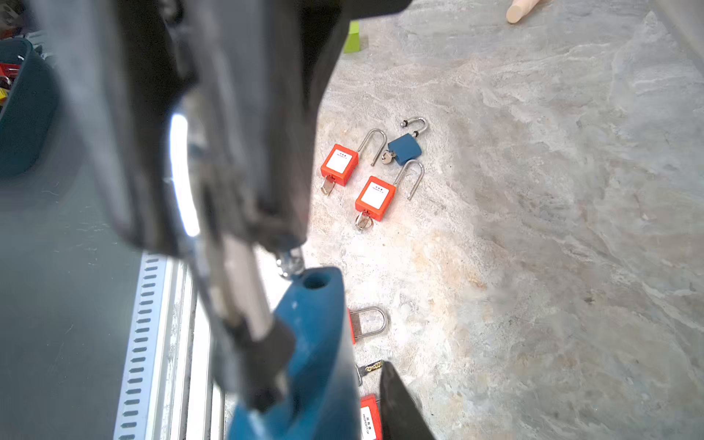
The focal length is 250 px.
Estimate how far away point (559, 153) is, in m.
0.342
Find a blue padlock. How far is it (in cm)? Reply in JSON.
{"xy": [402, 149], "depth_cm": 35.8}
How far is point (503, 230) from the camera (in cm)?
31.8
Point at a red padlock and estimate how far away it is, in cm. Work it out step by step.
Pixel: (341, 162)
Edges: (335, 144), (356, 165)
Span in pixels = √((356 − 335)² + (165 − 144)²) = 30 px
Real span ≈ 4.4 cm
Distance = focal length × real span / span in pixels = 250 × 4.4 / 30 = 36.7 cm
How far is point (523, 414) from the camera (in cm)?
25.7
